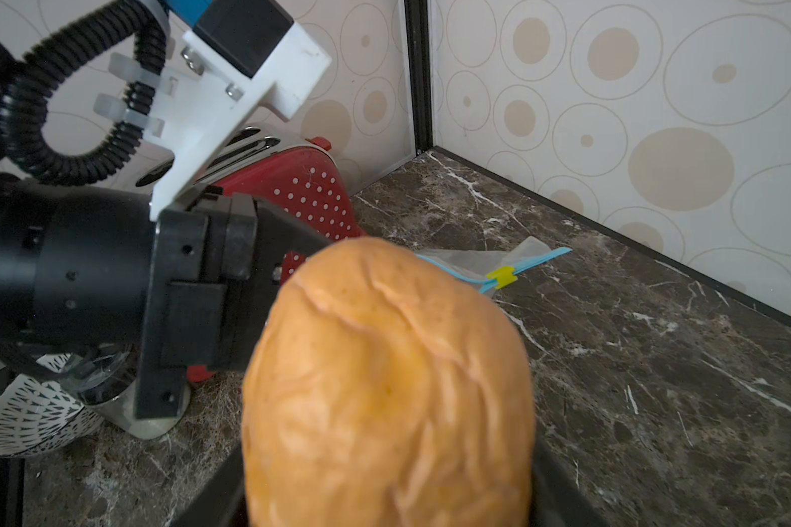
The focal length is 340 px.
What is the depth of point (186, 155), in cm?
12.8
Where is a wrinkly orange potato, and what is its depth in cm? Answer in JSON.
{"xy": [387, 396], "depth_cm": 5.8}
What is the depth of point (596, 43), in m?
0.43
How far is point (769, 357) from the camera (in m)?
0.35
